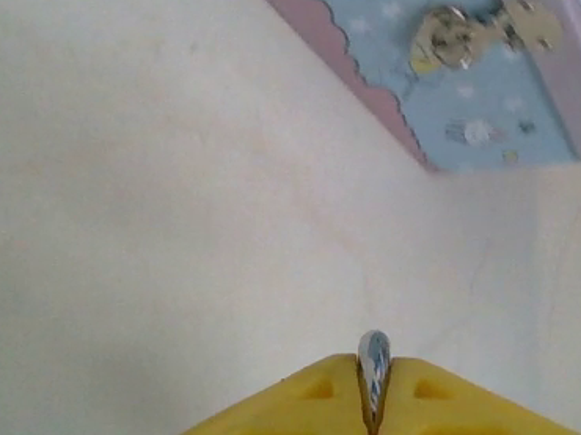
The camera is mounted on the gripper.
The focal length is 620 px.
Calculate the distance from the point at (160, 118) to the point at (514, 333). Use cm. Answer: ~23.3 cm
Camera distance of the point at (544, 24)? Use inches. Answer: 5.6 in, roughly.
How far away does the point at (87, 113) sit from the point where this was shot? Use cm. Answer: Roughly 12.3 cm from the viewpoint.
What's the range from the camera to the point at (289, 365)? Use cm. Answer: 16.9 cm, roughly.
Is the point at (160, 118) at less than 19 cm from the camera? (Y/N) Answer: Y.
